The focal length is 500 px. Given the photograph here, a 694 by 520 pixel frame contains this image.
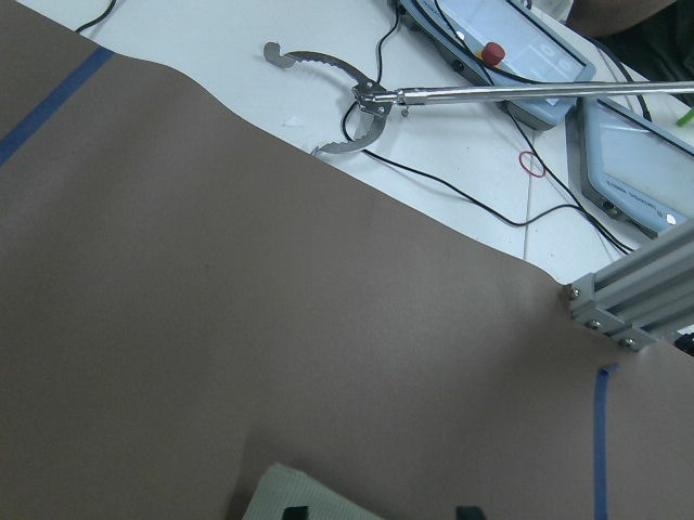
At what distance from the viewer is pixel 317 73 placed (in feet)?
1.817

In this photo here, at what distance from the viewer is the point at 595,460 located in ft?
1.157

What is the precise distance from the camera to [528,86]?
614mm

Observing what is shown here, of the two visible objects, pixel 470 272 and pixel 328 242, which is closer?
pixel 328 242

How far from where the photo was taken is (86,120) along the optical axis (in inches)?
11.49

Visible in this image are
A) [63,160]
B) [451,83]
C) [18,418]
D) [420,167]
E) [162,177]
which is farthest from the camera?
[451,83]

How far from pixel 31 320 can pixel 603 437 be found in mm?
372

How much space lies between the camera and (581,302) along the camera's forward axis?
404mm

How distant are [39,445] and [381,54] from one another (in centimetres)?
55.4

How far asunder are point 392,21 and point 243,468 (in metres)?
0.602

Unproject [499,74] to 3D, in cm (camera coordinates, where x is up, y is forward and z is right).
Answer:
(24.3, 64.7, 19.5)

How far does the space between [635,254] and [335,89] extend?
34.4 cm

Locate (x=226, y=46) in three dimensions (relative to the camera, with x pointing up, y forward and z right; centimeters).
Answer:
(22.1, 51.4, -12.4)

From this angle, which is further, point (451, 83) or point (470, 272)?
point (451, 83)

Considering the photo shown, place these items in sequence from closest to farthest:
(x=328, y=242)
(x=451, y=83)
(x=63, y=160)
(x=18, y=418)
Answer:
(x=18, y=418), (x=63, y=160), (x=328, y=242), (x=451, y=83)

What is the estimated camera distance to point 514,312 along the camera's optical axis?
0.380 metres

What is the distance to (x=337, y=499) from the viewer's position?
9.52 inches

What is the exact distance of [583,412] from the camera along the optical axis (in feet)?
1.207

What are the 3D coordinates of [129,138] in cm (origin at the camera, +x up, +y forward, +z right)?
(7.4, 29.9, -12.9)

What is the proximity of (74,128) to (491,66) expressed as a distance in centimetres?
52.3

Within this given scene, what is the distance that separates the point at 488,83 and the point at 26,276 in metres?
0.578

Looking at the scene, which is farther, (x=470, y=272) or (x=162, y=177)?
(x=470, y=272)

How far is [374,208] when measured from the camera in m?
0.362
